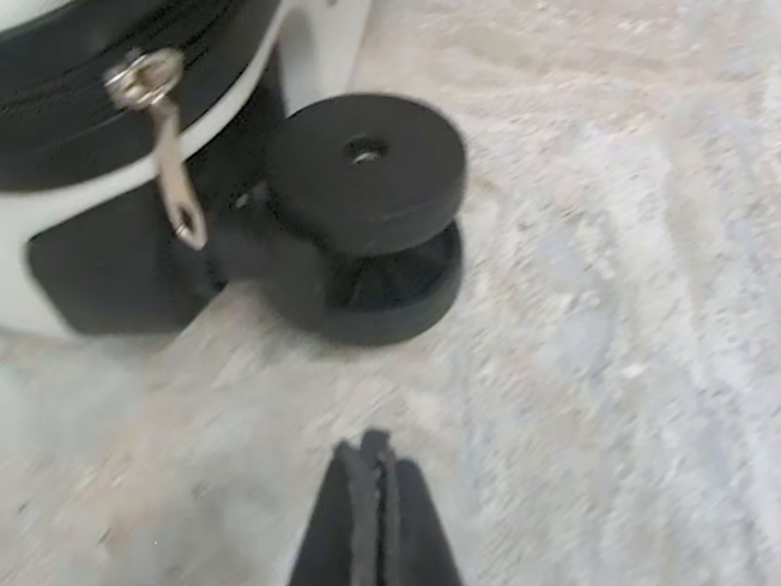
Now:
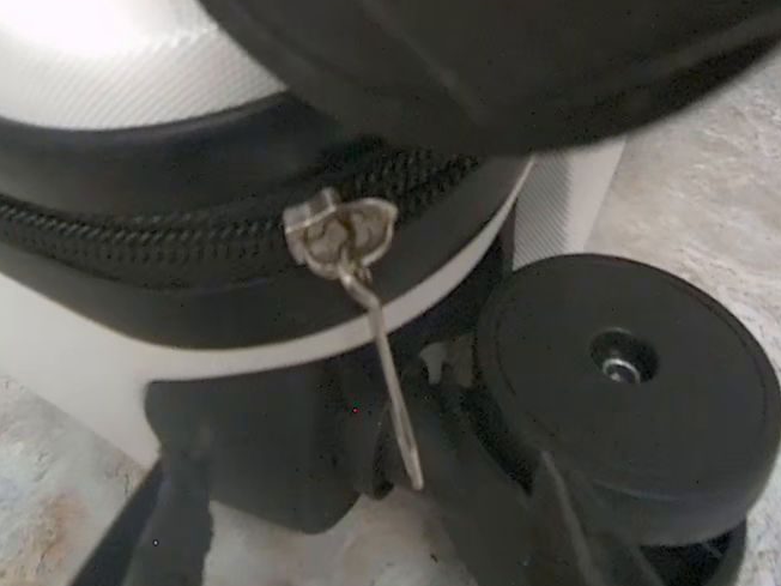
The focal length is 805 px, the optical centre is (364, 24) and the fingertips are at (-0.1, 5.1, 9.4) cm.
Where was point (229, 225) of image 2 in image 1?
[70, 89]
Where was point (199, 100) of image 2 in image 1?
[44, 2]
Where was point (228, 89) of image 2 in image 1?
out of view
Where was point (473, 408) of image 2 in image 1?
[273, 212]
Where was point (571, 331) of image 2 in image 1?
[330, 142]
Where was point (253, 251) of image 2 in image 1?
[89, 103]
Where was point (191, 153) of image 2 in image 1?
[38, 41]
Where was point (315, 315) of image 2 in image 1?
[141, 142]
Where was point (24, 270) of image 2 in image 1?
out of view
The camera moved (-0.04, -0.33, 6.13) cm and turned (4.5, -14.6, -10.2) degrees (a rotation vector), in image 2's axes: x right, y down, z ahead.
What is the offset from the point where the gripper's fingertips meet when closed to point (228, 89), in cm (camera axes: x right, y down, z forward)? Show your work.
Same point in image 1: out of view, so can't triangulate
Depth by eye ~ 8.9 cm
Right of the camera = (x - centre x) * depth / focal length = (228 - 364) * 8.9 / 805 = -1.5 cm
Down from the camera = (y - centre y) * depth / focal length = (89 - 24) * 8.9 / 805 = 0.7 cm
From the fingertips = (right, down, depth) - fingertips = (-1.5, 0.7, 8.9) - (-0.1, 5.1, 9.4) = (-1.4, -4.4, -0.5) cm
If I closed now, would that point be between the fingertips? no
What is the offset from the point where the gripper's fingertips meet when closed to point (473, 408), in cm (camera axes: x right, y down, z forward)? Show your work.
Same point in image 1: (273, 212)
Lens distortion: small
With the camera's turn undone = (273, 212) rotated by (-4.5, 14.6, 10.2) degrees = (440, 279)
Disparity in y = 279 - 408 = -129 px
Pixels from centre = 279 - 24 = 255 px
Depth = (focal length * move down - pixels from centre * move ahead) / disparity = (805 * (-0.33) - 255 * 6.13) / (-129) = (-265.65 - 1563.15) / (-129) = -1828.8 / (-129) = 14.2 cm
Right of the camera ~ 1.9 cm
Down from the camera ~ 6.3 cm
From the fingertips = (right, down, depth) - fingertips = (1.9, 6.3, 14.2) - (-0.1, 5.1, 9.4) = (2.0, 1.2, 4.8) cm
If I closed now, would that point be between the fingertips? no
